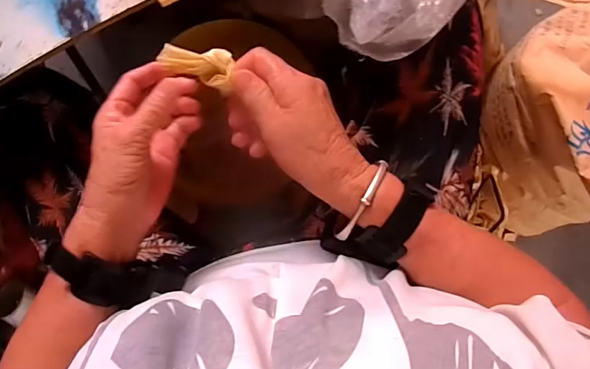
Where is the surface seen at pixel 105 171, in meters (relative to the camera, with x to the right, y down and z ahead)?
(-0.137, -0.009, 0.311)

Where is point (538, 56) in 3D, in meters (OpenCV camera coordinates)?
(0.372, -0.185, 0.598)

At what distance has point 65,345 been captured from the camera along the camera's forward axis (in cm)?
29.0

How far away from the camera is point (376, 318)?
10.06 inches

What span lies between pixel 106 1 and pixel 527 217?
770mm

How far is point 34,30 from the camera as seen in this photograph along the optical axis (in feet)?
1.13

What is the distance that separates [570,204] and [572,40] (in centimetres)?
26.1

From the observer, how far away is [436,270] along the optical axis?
322mm

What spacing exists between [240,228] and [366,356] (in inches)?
24.08

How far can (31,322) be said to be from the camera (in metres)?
0.29

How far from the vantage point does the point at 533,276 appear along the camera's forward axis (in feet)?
1.01

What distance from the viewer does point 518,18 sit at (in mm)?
859

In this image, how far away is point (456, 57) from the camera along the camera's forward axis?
413 millimetres

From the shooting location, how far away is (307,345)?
0.23 m

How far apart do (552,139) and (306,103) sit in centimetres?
44.0

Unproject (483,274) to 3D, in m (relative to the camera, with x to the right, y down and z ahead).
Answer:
(0.140, 0.066, 0.312)
